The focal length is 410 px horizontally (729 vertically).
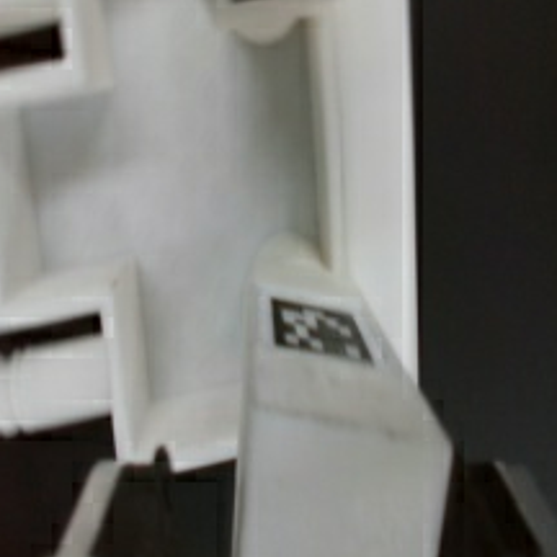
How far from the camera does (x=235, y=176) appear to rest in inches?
5.51

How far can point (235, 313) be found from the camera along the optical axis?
14.6 centimetres

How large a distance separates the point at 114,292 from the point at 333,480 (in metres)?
0.082

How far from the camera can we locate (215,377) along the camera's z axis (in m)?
0.149

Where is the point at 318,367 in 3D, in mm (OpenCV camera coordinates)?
(7, 8, 66)

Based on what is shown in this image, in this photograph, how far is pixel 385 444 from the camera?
0.063 meters

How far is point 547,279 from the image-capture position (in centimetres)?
15.5

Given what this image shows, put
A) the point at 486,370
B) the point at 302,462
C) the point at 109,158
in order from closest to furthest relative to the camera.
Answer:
the point at 302,462 → the point at 109,158 → the point at 486,370

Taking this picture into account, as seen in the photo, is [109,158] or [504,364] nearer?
[109,158]

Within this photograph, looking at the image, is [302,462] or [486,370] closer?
[302,462]

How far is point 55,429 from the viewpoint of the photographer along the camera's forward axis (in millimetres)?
148

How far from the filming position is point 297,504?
6.3 cm

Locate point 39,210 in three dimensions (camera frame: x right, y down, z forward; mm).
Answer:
(-79, -13, 137)

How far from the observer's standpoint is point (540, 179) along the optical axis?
0.149m

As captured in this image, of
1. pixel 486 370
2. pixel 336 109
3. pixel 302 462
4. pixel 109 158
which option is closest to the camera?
pixel 302 462

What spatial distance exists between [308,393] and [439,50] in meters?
0.109

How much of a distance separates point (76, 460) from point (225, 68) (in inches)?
3.79

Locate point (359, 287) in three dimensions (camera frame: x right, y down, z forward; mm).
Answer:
(24, 2, 120)

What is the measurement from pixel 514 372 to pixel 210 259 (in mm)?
120

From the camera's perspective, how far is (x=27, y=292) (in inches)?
4.87

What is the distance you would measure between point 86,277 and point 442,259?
12.3 centimetres

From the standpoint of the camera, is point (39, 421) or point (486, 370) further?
point (486, 370)

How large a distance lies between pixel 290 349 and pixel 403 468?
21 mm
